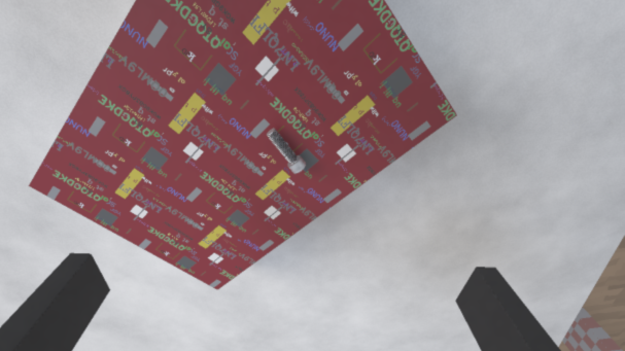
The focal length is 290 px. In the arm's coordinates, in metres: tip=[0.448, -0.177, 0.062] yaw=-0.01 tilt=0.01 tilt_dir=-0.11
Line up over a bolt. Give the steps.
Bolt: pixel (292, 159)
Going straight down, the gripper lands at: (288, 164)
Error right in the image ~ 0.003 m
Error up in the image ~ 0.006 m
Image right, in the arm's axes = (cos(yaw), sin(yaw)) = (cos(-0.01), sin(-0.01)) = (1.000, -0.010)
Image up, in the arm's axes = (-sin(yaw), cos(yaw)) = (0.010, 1.000)
Move = error right * image right + error up * image up = 0.003 * (1.000, -0.010) + 0.006 * (0.010, 1.000) = (0.003, 0.006) m
New position = tip + move = (0.448, -0.177) + (0.003, 0.006) = (0.451, -0.171) m
Distance to move = sqrt(0.003**2 + 0.006**2) = 0.007 m
Lined up before the move (within 0.02 m)? 0.007 < 0.02, so yes
